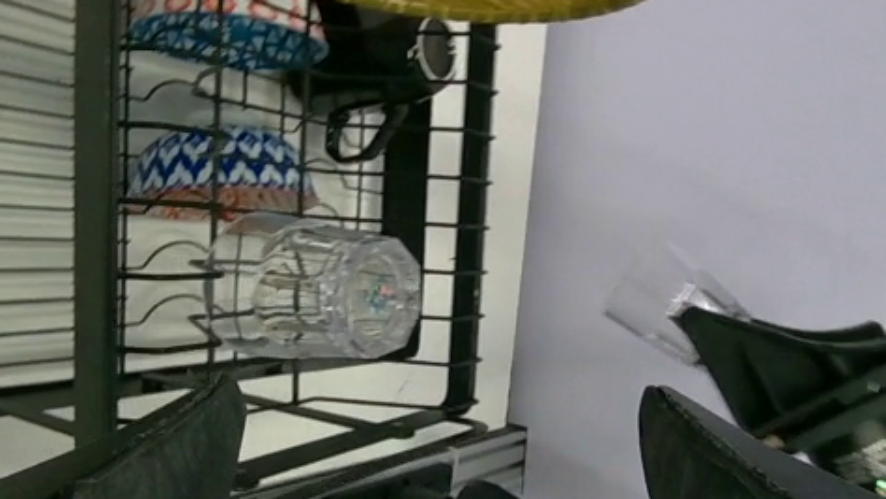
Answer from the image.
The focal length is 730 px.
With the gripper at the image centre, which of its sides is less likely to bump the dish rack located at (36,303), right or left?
right

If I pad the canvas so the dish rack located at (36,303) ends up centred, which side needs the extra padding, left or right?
left

